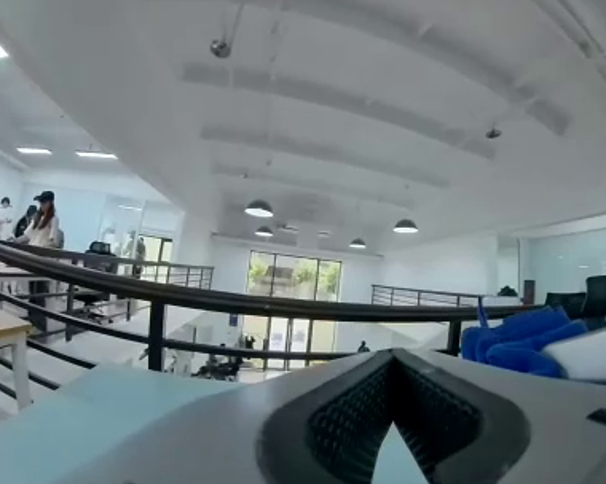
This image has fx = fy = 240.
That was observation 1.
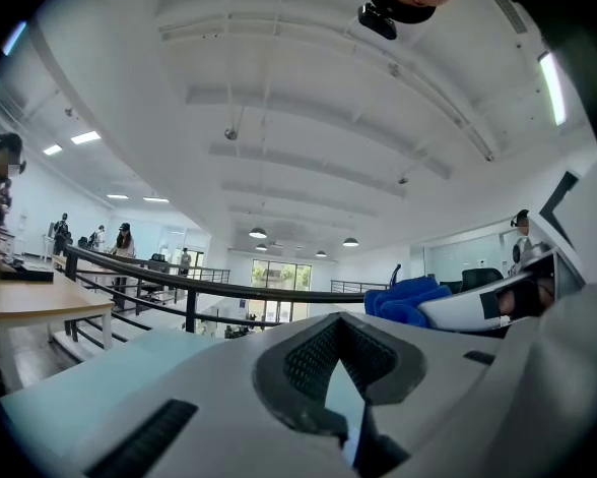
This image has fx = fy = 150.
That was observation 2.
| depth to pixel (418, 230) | 371 cm |
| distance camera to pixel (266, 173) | 398 cm |
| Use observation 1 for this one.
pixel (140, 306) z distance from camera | 386 cm |
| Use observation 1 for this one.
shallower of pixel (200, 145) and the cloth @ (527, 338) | The cloth @ (527, 338) |
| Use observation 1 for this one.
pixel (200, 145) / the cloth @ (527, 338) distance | 559 cm |
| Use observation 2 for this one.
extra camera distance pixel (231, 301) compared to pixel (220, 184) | 260 cm |
